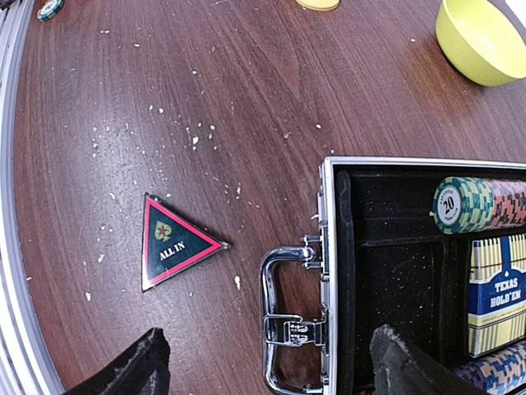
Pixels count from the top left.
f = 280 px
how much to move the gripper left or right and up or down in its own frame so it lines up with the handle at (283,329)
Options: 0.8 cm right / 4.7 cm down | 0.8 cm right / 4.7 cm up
0.8 cm right / 4.7 cm down

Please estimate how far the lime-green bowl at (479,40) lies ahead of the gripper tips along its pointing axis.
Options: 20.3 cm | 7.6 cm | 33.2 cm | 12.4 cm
20.3 cm

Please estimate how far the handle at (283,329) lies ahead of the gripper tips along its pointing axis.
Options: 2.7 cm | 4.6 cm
4.6 cm

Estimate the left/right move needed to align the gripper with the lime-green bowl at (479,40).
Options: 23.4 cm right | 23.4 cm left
23.4 cm right

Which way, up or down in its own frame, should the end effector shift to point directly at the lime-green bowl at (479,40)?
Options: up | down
up

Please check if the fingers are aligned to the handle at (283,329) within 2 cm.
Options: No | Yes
No

